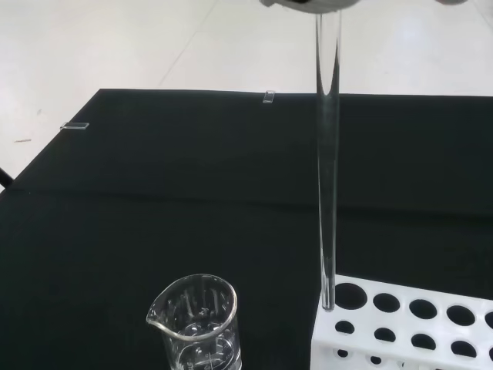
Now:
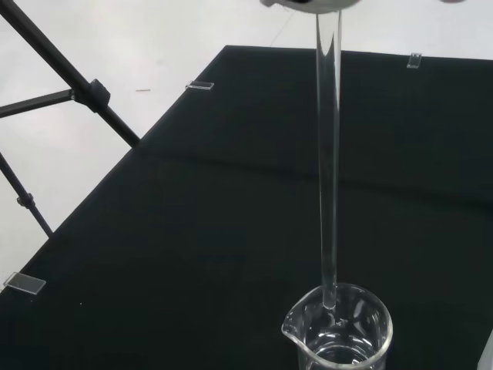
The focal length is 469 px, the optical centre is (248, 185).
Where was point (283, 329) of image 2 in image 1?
[148, 318]
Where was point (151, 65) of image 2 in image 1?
[30, 114]
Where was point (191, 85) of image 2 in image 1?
[65, 126]
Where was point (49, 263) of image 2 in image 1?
out of view
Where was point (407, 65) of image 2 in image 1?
[263, 101]
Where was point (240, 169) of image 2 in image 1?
[116, 199]
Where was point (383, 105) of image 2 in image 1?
[243, 134]
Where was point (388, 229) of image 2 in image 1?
[248, 236]
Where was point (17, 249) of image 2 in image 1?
out of view
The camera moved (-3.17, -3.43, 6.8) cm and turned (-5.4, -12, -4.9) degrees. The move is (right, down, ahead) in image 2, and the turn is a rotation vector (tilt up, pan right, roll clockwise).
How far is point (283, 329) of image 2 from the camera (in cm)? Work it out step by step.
Match in image 1: (148, 318)
Lens distortion: small
Corrected for the turn = (148, 318) rotated by (5.4, 12, 4.9) degrees = (240, 264)
Disparity in y = 264 - 329 = -65 px
Pixels from centre = 264 - 185 = 79 px
Depth = (focal length * move down - pixels from centre * move ahead) / disparity = (469 * (-3.43) - 79 * 6.8) / (-65) = (-1608.67 - 537.2) / (-65) = -2145.87 / (-65) = 33.0 cm
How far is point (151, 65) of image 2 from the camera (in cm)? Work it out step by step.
Match in image 1: (30, 114)
Lens distortion: small
Corrected for the turn = (30, 114) rotated by (5.4, 12, 4.9) degrees = (145, 61)
Disparity in x = 145 - 151 = -6 px, too small to triangulate
Estimated depth ≈ 214.8 cm
